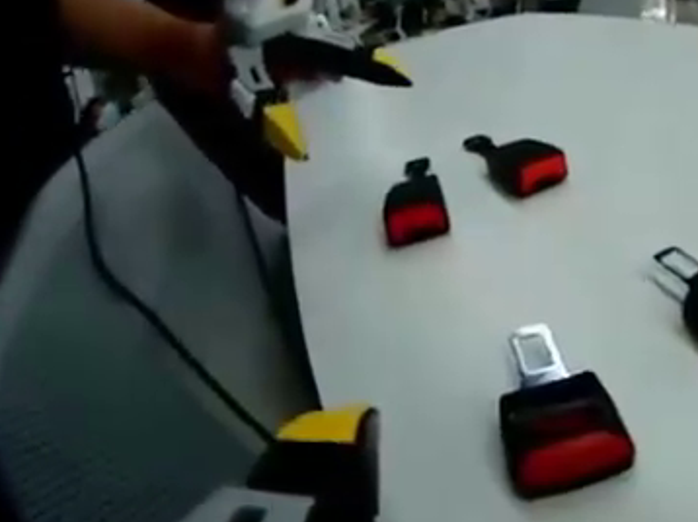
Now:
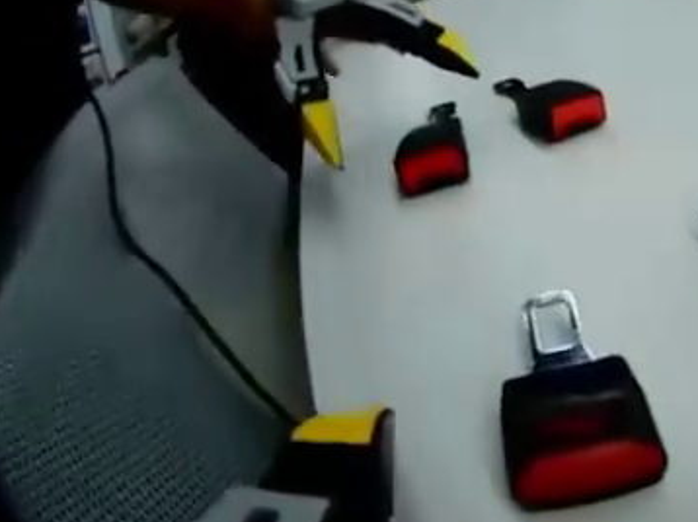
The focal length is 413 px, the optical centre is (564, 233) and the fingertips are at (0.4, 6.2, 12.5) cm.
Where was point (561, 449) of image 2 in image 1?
[551, 443]
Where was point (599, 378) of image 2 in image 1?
[575, 390]
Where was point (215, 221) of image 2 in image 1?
[206, 271]
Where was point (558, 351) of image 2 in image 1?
[541, 372]
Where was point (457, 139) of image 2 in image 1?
[436, 195]
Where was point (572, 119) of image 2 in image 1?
[538, 177]
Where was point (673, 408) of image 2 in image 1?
[636, 412]
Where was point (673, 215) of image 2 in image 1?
[626, 258]
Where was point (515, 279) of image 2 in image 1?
[497, 316]
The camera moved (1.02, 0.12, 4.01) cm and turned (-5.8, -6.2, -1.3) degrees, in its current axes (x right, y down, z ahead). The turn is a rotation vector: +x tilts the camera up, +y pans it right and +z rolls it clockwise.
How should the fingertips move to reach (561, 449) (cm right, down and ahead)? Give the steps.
Match in image 1: (551, 443)
Lens distortion: large, but it has little effect on this depth
Without the rotation = (551, 443) rotated by (5.8, 6.2, 1.3) degrees = (591, 393)
Disparity in y = 393 - 449 = -56 px
Pixels from centre = 393 - 233 = 160 px
Depth = (focal length * move down - pixels from centre * move ahead) / disparity = (413 * 0.12 - 160 * 4.01) / (-56) = (49.56 - 641.6) / (-56) = -592.04 / (-56) = 10.6 cm
Right of the camera: about -0.1 cm
Down from the camera: about 6.1 cm
Offset = (right, down, depth) - fingertips = (-0.1, 6.1, 10.6) - (0.4, 6.2, 12.5) = (-0.5, -0.1, -1.9) cm
Between the fingers? yes
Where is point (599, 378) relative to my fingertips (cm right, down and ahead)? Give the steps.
Match in image 1: (575, 390)
Lens distortion: small
Without the rotation = (575, 390) rotated by (5.8, 6.2, 1.3) degrees = (616, 346)
Disparity in y = 346 - 378 = -32 px
Pixels from centre = 346 - 233 = 113 px
Depth = (focal length * move down - pixels from centre * move ahead) / disparity = (413 * 0.12 - 113 * 4.01) / (-32) = (49.56 - 453.13) / (-32) = -403.57 / (-32) = 12.6 cm
Right of the camera: about 1.1 cm
Down from the camera: about 4.7 cm
Offset = (right, down, depth) - fingertips = (1.1, 4.7, 12.6) - (0.4, 6.2, 12.5) = (0.7, -1.5, 0.1) cm
Between the fingers? maybe
